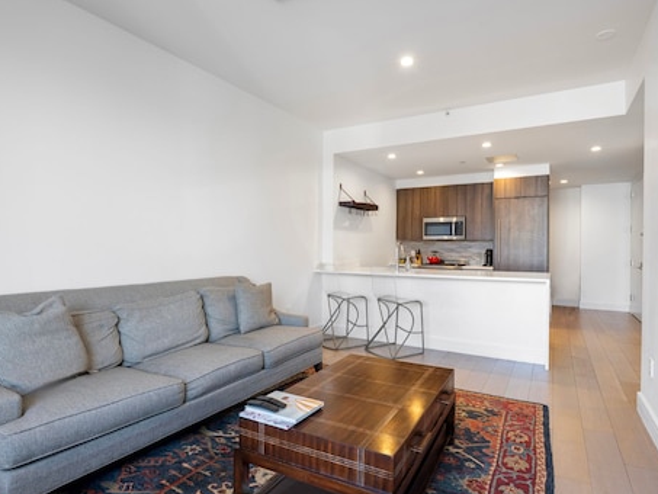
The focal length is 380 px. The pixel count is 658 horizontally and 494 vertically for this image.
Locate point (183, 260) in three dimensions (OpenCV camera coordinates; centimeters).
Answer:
(-125, 12, 345)

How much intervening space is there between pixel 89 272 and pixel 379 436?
7.62 feet

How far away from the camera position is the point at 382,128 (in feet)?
15.7

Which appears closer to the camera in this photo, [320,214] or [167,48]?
[167,48]

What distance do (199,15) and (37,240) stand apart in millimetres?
1848

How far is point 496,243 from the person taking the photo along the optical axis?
5.89m

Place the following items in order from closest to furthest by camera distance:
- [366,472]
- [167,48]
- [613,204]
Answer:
[366,472] → [167,48] → [613,204]

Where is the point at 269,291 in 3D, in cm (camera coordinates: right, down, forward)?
(-56, 43, 380)

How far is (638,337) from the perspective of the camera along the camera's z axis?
15.6 ft

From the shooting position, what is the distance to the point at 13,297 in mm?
2402

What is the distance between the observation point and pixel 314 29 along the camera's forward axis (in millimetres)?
2835

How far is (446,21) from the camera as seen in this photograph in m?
2.63

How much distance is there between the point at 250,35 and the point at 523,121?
278 cm

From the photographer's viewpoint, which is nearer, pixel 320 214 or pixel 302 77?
pixel 302 77

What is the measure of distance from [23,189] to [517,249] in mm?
5751

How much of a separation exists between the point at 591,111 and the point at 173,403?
13.8ft

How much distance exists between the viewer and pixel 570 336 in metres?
4.95

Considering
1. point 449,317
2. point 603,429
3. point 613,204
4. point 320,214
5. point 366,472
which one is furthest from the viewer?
point 613,204

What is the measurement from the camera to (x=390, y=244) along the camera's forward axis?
7.06m

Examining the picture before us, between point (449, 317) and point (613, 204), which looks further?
point (613, 204)

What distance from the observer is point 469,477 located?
2.01 m

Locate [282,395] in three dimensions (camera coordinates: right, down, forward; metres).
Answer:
(-0.22, 0.74, 1.95)

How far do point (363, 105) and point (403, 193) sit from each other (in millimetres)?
3118
